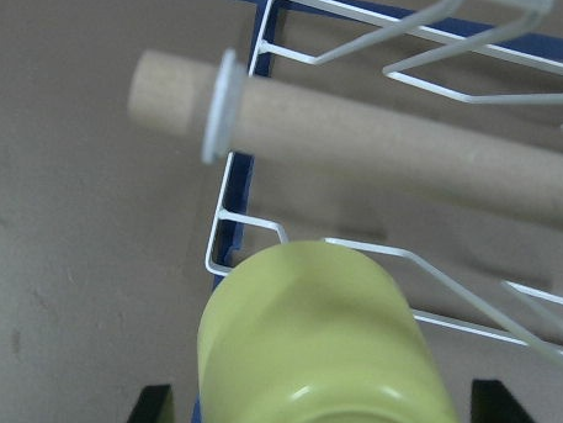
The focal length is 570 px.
1. How far away from the viewer does the surface at x=134, y=206 sit?
26.8 cm
2. Depth to the cup located at x=324, y=358, please.
12.3 cm
3. Tell me the distance from the viewpoint to the wooden dowel located at x=435, y=159.
9.7 cm
4. How far from the camera would you say the surface at x=275, y=135 is?
9.5 cm
